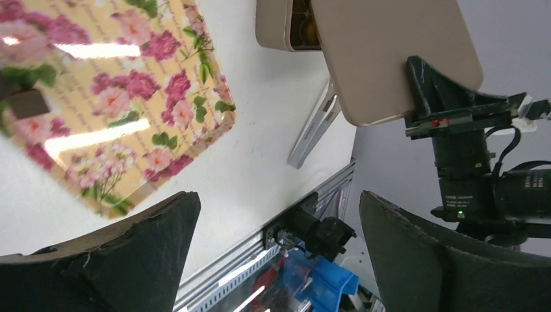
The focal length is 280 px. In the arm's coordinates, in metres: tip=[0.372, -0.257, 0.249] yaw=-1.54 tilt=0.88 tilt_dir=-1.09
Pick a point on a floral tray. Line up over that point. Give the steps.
Floral tray: at (115, 58)
Where the gripper would land: (112, 98)
Error right in the picture ≈ 0.014 m
Error up in the picture ≈ 0.039 m
Picture right, in the arm's axes = (cos(yaw), sin(yaw)) = (cos(-1.54), sin(-1.54)) = (0.031, -1.000)
Picture up, in the arm's axes = (-sin(yaw), cos(yaw)) = (1.000, 0.031)
Move = error right × picture right + error up × picture up = 0.014 × (0.031, -1.000) + 0.039 × (1.000, 0.031) = (0.039, -0.013) m
New position = tip + move = (0.372, -0.257) + (0.039, -0.013) = (0.411, -0.270) m
Length of the move = √(0.039² + (-0.013)²) = 0.041 m
Lined up before moving (within 0.02 m)? 0.041 ≥ 0.02, so no
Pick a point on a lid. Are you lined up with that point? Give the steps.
Lid: at (375, 32)
Where the gripper would land: (112, 98)
Error right in the picture ≈ 0.276 m
Error up in the picture ≈ 0.051 m
Picture right, in the arm's axes = (cos(yaw), sin(yaw)) = (cos(-1.54), sin(-1.54)) = (0.031, -1.000)
Picture up, in the arm's axes = (-sin(yaw), cos(yaw)) = (1.000, 0.031)
Move = error right × picture right + error up × picture up = 0.276 × (0.031, -1.000) + 0.051 × (1.000, 0.031) = (0.060, -0.274) m
New position = tip + move = (0.372, -0.257) + (0.060, -0.274) = (0.432, -0.531) m
Length of the move = √(0.060² + (-0.274)²) = 0.280 m
Lined up (within 0.02 m)? 0.280 ≥ 0.02, so no
